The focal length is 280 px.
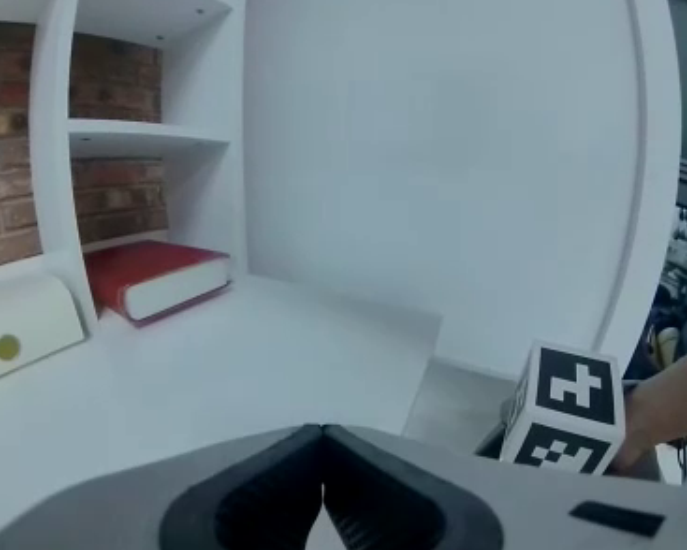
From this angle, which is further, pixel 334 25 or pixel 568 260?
pixel 334 25

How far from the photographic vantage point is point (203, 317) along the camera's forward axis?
1.134ft

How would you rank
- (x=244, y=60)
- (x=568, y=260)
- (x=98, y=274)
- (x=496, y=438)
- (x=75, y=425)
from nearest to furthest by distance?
(x=75, y=425)
(x=496, y=438)
(x=98, y=274)
(x=568, y=260)
(x=244, y=60)

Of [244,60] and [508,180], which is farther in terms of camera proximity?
[244,60]

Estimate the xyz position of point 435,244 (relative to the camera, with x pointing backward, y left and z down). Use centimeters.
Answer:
(-66.7, -22.0, -7.5)

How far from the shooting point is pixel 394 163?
25.89 inches

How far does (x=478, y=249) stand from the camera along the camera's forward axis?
2.053ft

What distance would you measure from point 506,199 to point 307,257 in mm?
540

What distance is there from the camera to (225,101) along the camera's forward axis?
41.5 centimetres

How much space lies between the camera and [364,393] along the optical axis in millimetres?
229

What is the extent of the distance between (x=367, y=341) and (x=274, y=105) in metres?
0.752

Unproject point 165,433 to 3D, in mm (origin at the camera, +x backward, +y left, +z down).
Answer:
(-165, 129, 116)

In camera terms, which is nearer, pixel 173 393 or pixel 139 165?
pixel 173 393

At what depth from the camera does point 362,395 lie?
227 millimetres

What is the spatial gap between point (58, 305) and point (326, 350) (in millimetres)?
306

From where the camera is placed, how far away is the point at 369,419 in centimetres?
20.0

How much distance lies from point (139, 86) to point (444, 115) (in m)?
0.703

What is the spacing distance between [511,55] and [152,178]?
2.850 feet

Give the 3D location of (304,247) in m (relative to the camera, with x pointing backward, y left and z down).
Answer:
(-0.827, 0.116, -0.081)

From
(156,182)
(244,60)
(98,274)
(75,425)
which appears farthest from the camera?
(244,60)

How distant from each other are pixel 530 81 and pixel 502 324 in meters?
0.551

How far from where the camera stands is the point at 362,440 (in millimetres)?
92

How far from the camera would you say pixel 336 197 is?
74.3 cm
